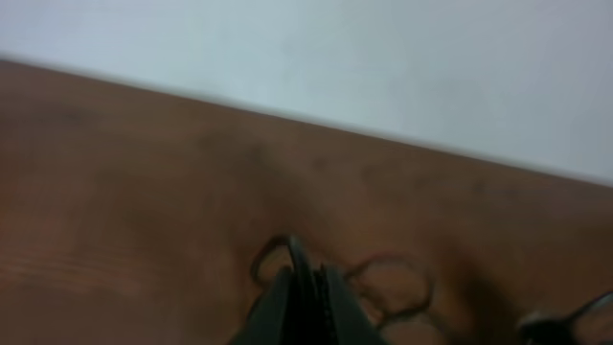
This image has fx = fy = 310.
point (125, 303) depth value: 36.1cm
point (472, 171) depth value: 63.6cm
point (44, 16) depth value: 46.2cm
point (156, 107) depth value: 52.7cm
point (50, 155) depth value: 43.5cm
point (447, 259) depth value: 50.3cm
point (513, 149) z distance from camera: 67.8cm
